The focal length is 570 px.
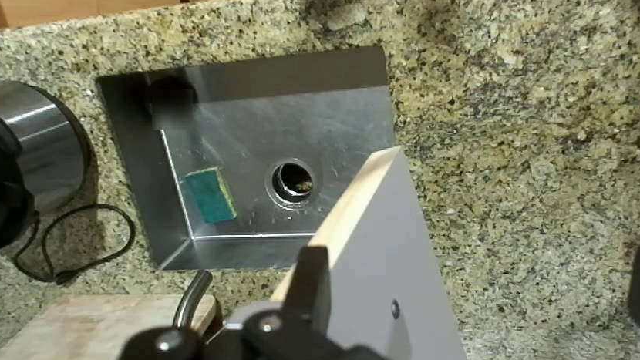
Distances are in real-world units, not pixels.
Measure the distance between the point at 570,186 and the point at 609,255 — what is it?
138 millimetres

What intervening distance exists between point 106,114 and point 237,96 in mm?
240

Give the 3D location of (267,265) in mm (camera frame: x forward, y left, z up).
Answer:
(1105, 101, -167)

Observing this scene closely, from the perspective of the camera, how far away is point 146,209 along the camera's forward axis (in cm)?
112.9

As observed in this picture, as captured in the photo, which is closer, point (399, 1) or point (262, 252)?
point (399, 1)

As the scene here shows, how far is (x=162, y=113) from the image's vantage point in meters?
1.194

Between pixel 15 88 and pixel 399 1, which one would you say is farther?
pixel 15 88

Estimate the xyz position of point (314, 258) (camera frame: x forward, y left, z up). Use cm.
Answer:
(14.6, 0.1, -2.0)

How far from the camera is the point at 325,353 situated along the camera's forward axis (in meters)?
0.103

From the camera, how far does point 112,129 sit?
1.053 metres

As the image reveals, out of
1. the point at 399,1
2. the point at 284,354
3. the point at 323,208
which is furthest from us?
the point at 323,208

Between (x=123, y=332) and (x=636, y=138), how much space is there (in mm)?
938

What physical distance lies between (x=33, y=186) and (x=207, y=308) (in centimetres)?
36.5

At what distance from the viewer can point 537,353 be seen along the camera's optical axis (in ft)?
2.952

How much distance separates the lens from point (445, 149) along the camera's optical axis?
35.18 inches

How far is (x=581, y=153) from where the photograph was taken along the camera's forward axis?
0.835m

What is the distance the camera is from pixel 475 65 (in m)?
0.837

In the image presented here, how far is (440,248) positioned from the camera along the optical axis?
37.51 inches

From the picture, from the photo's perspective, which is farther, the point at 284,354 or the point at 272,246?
the point at 272,246

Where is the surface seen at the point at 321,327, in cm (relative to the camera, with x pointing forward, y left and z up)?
(13.7, -0.1, -3.6)

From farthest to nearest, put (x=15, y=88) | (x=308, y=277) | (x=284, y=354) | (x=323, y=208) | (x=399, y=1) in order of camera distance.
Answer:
(x=323, y=208) > (x=15, y=88) > (x=399, y=1) > (x=308, y=277) > (x=284, y=354)

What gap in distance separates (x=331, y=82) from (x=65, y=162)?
0.482 meters

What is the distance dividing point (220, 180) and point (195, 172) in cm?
5.4
